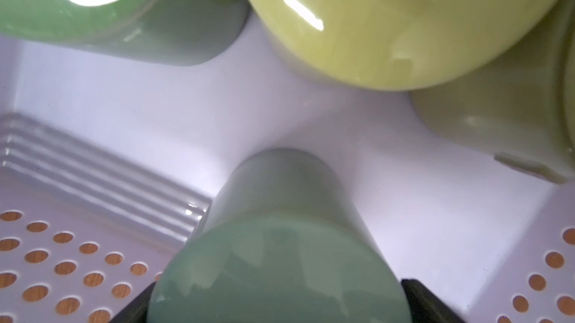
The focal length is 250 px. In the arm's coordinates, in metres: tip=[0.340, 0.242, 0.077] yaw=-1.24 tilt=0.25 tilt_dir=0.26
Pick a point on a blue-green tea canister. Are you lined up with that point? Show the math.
Blue-green tea canister: pixel (280, 244)
Spot straight below the gripper: (288, 218)
Error right in the picture ~ -0.003 m
Error up in the picture ~ 0.034 m (measured parallel to the ground, though from here the point appears below the landing spot)
Picture right, in the arm's axes = (cos(yaw), sin(yaw)) = (cos(-1.24), sin(-1.24)) = (0.325, -0.946)
Picture up, in the arm's axes = (-sin(yaw), cos(yaw)) = (0.946, 0.325)
Move = error right * picture right + error up * picture up = -0.003 * (0.325, -0.946) + 0.034 * (0.946, 0.325) = (0.031, 0.014) m
Target = tip + move = (0.340, 0.242) + (0.031, 0.014) = (0.371, 0.256) m
Distance to move = sqrt(0.031**2 + 0.014**2) = 0.034 m
Lined up (within 0.02 m)? 0.034 >= 0.02, so no
